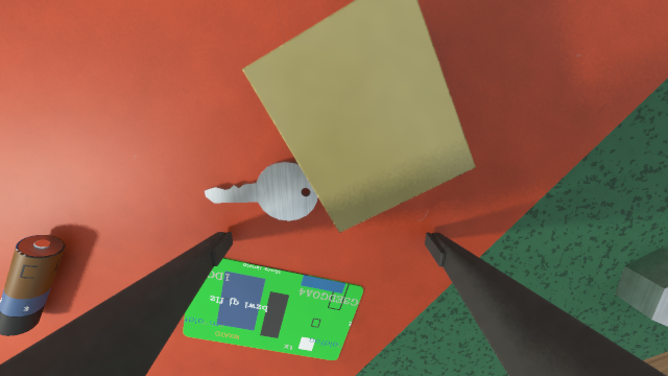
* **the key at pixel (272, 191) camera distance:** 11.0 cm
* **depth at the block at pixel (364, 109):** 6.8 cm
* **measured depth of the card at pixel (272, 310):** 13.5 cm
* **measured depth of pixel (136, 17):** 9.0 cm
